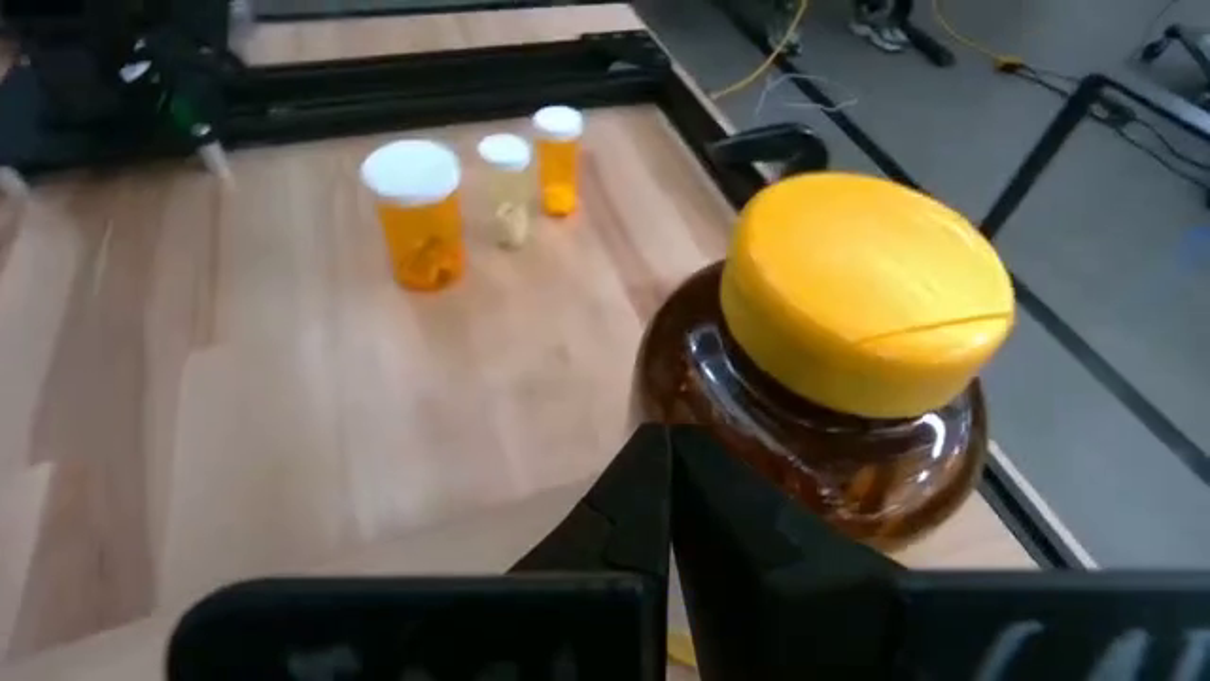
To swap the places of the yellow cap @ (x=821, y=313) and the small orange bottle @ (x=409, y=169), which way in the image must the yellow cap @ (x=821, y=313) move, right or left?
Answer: left
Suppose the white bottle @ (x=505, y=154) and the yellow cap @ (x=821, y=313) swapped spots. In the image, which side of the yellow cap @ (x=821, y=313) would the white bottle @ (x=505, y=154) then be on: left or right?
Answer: right
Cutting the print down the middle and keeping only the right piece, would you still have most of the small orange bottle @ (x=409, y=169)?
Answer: no
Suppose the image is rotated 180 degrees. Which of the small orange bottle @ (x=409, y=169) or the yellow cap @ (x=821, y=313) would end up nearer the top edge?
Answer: the yellow cap
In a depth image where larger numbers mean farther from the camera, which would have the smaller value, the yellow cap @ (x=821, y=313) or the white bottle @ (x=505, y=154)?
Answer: the yellow cap
